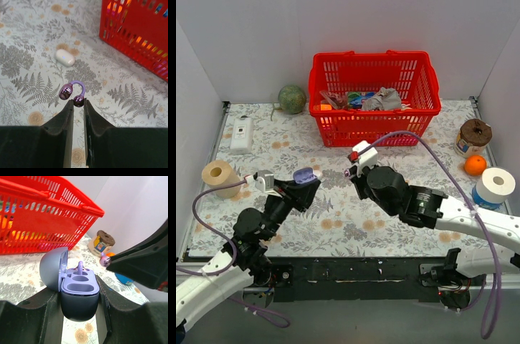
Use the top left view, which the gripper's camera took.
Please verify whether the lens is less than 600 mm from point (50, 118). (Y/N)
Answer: Y.
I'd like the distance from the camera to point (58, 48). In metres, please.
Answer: Around 0.453 m.
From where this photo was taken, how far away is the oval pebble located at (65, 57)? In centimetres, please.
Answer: Around 41.7 cm.
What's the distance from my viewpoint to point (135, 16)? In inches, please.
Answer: Around 12.5 in.
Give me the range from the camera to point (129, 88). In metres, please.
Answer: Around 0.425 m.
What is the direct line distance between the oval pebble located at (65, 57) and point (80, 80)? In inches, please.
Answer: Around 3.3 in.
